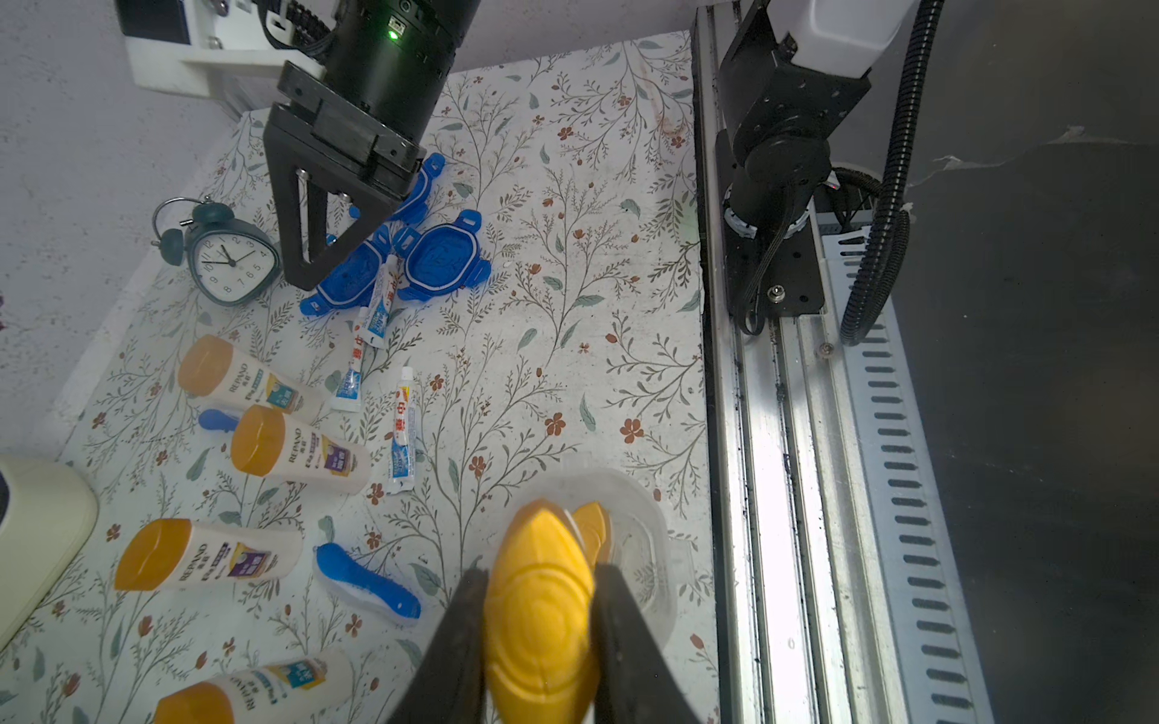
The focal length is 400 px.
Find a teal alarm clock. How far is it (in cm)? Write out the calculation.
Pixel: (227, 250)
Endpoints: (190, 273), (237, 219)
Span in pixels = sqrt((237 - 190)^2 + (273 - 219)^2) = 72 px
Actual span ≈ 7.3 cm
Distance from the camera = focal length * actual span / span in pixels = 400 * 7.3 / 72 = 40.6 cm
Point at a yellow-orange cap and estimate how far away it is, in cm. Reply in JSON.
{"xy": [154, 551], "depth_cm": 25.3}
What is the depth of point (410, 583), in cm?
32.2
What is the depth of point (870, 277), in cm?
23.5
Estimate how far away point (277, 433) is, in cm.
27.8
